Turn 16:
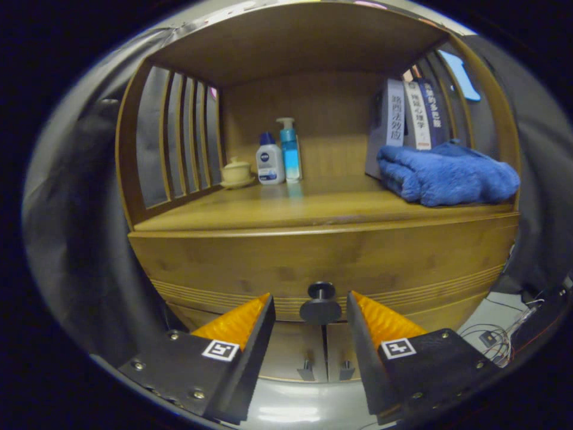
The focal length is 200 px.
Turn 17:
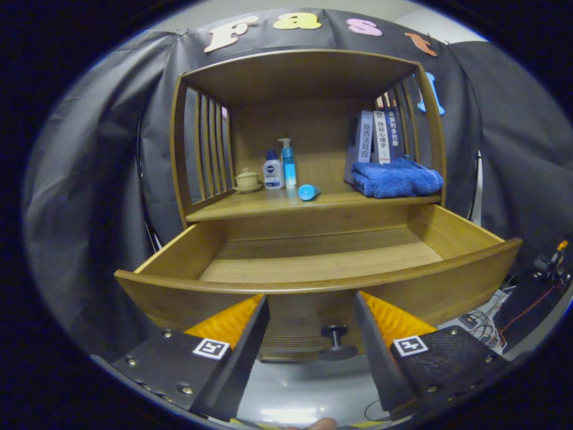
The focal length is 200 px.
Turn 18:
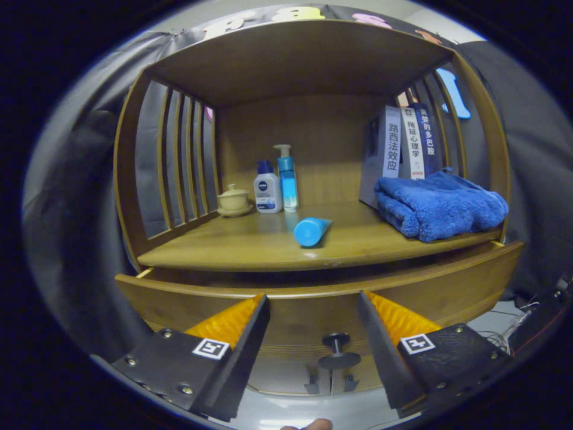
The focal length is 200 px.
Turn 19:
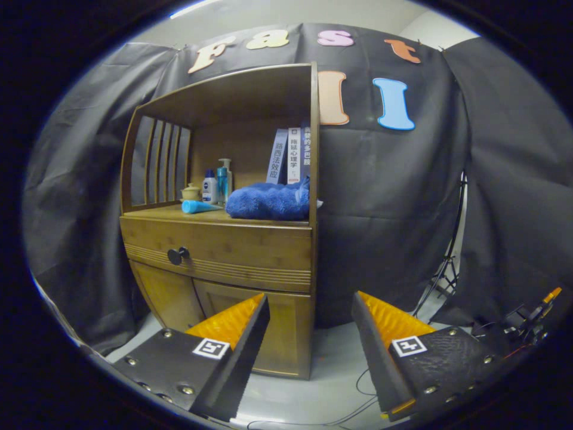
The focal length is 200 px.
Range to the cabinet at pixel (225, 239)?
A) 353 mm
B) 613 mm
A)

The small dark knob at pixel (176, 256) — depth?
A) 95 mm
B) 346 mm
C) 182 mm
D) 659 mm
B)

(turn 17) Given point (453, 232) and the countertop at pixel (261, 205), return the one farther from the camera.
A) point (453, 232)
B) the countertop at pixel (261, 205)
B)

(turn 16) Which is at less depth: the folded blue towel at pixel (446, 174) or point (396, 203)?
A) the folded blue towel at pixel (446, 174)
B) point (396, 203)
A)

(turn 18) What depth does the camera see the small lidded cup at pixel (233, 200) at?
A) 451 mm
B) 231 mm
A)

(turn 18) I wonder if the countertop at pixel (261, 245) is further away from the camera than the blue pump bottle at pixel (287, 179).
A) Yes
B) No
B)

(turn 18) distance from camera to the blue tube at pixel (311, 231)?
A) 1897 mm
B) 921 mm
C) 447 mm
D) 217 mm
D)

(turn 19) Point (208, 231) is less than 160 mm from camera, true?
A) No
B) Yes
A)

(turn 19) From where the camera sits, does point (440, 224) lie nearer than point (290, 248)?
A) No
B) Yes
A)

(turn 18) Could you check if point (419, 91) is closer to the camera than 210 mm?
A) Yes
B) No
B)

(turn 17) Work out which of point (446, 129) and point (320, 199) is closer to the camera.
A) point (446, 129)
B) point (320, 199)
B)

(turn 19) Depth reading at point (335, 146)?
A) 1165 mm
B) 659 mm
B)

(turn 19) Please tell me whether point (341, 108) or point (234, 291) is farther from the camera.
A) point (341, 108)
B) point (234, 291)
A)

